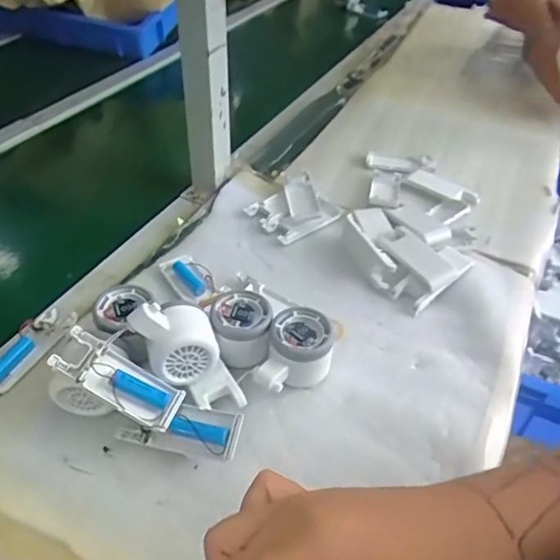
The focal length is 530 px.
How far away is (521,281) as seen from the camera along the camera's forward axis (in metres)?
0.616

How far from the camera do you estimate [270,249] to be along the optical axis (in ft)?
2.071

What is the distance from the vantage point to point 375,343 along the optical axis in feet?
1.773

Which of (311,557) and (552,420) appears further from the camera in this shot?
(552,420)

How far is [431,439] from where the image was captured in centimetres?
46.0

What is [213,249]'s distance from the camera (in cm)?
62.8

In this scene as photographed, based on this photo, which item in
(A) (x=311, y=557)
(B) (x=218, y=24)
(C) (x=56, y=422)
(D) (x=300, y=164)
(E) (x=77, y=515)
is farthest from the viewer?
(D) (x=300, y=164)

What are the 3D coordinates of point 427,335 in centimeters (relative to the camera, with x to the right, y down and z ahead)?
(15.0, 5.6, 54.2)

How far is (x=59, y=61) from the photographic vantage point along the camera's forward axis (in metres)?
1.115

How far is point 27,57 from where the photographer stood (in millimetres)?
1112

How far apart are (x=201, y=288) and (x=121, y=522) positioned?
9.53 inches

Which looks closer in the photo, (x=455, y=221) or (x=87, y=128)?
(x=455, y=221)

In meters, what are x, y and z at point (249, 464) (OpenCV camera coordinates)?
(-0.025, 0.151, 0.435)

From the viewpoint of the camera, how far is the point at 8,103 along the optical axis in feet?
3.827

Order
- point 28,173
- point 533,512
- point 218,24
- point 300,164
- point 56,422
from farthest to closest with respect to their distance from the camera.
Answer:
point 28,173 > point 300,164 > point 218,24 > point 56,422 > point 533,512

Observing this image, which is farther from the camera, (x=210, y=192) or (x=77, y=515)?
(x=210, y=192)

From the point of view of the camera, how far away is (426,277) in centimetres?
57.9

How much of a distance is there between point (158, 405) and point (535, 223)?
54.1 cm

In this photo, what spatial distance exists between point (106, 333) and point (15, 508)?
0.148m

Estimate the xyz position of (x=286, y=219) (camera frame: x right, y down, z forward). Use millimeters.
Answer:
(9, -76, 663)

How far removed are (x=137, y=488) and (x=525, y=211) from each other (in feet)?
1.881

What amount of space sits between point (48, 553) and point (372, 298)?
377mm

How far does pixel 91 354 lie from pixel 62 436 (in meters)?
0.084
